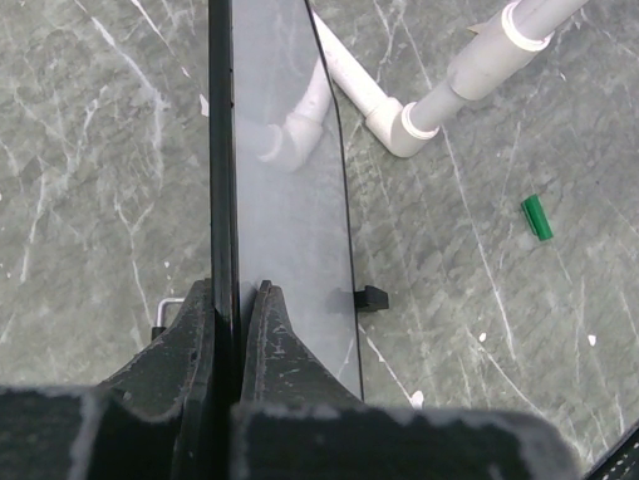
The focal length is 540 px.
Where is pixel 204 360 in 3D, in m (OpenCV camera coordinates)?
(-0.020, 0.020, 0.090)

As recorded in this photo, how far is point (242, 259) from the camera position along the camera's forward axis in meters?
0.13

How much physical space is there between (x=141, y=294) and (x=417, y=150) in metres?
0.25

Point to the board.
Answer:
(289, 204)

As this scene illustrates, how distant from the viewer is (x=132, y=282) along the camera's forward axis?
38.9cm

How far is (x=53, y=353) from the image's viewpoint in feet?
1.18

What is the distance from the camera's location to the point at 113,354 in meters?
0.37

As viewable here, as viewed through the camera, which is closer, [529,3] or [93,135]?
[529,3]

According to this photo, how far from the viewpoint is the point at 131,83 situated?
0.43 m

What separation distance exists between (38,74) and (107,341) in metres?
0.22

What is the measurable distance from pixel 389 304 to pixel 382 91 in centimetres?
19.6

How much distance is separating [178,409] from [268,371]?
0.066ft

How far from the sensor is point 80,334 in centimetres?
36.8

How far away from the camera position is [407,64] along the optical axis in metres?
0.52

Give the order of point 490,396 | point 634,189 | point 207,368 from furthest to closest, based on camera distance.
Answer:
point 634,189
point 490,396
point 207,368

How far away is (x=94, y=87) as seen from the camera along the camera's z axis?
1.376 feet

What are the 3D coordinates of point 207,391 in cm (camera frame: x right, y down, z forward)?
(-1.7, 2.2, 7.9)

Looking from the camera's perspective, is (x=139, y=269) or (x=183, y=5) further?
(x=183, y=5)
